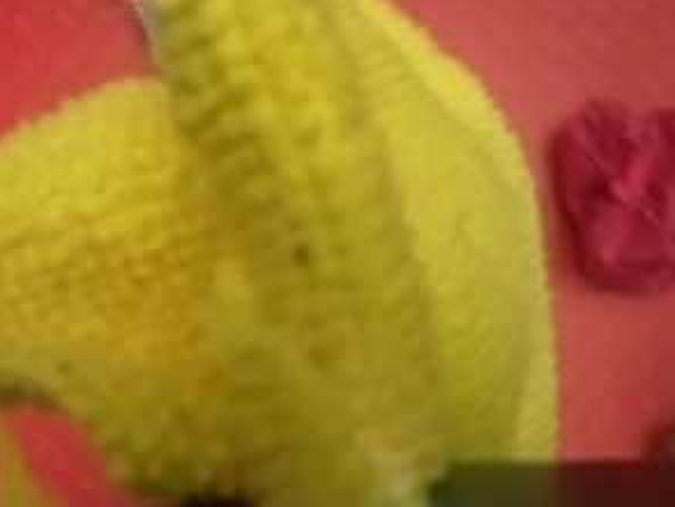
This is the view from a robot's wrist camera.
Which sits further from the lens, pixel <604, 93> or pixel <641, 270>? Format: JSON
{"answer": "pixel <604, 93>"}
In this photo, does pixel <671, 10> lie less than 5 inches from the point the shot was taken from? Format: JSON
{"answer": false}
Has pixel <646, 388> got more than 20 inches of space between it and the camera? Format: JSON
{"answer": false}
